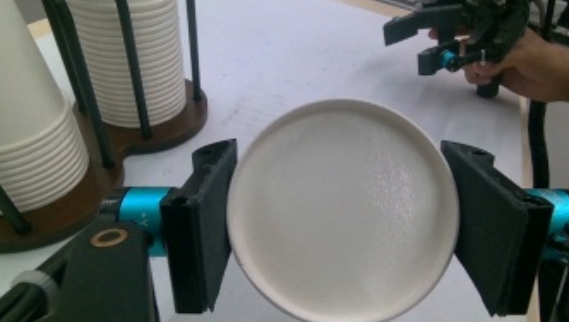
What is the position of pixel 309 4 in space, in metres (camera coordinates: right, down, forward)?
(0.040, -0.245, 0.580)

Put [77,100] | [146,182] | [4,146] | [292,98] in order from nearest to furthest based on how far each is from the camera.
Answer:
[4,146], [146,182], [77,100], [292,98]

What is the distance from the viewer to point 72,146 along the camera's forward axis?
241 mm

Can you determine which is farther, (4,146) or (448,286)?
(448,286)

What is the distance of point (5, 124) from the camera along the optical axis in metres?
0.20

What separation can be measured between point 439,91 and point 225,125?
0.26 metres

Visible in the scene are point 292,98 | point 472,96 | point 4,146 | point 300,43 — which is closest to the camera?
point 4,146

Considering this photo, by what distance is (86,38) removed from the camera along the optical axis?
0.25 m

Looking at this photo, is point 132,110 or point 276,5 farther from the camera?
point 276,5

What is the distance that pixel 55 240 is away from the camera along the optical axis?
23.0 cm

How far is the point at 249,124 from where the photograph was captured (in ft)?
1.11

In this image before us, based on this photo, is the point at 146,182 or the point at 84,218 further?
the point at 146,182

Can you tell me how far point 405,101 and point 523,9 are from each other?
0.446ft

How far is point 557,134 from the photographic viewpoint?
152.4 cm

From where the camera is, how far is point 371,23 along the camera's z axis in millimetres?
554

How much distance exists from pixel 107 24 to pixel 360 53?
12.40 inches

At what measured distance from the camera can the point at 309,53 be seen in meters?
0.45

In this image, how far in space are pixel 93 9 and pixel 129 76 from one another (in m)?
0.05

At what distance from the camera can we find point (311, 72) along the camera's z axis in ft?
1.38

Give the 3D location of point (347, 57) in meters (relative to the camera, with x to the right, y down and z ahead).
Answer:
(0.079, -0.129, 0.461)

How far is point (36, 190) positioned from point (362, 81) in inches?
12.74

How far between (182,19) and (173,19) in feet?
0.76

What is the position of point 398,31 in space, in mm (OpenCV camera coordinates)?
(124, -141, 398)
